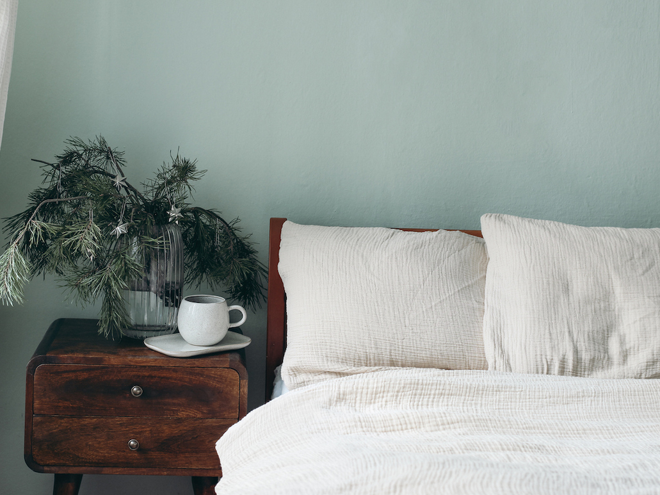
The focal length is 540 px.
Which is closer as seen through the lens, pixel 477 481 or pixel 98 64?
pixel 477 481

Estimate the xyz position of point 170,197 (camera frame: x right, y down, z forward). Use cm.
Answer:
(-44, -14, 146)

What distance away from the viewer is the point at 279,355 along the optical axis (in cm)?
159

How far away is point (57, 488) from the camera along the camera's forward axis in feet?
4.45

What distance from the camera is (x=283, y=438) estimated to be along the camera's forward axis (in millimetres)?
976

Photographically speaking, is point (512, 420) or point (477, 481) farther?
point (512, 420)

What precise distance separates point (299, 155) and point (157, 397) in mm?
827

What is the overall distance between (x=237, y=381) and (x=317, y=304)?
0.28m

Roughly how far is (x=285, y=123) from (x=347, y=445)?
1073 mm

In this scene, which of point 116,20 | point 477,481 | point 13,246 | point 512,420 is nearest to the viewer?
point 477,481

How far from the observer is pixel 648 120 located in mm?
1771

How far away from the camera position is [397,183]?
1.72 meters

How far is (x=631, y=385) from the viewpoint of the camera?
1153 mm

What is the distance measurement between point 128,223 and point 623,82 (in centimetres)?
157

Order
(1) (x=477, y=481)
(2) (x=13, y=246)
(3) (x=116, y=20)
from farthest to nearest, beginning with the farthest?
(3) (x=116, y=20) > (2) (x=13, y=246) > (1) (x=477, y=481)

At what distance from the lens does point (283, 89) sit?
5.44 ft

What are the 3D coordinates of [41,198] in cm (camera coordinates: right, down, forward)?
(-78, -13, 144)

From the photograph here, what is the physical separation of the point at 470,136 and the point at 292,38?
2.09 ft

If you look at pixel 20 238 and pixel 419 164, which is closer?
pixel 20 238

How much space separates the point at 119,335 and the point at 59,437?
0.28m

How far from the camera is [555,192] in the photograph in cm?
177

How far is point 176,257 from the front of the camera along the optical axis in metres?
1.44

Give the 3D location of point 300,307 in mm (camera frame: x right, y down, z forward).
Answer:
(-76, 154, 1386)
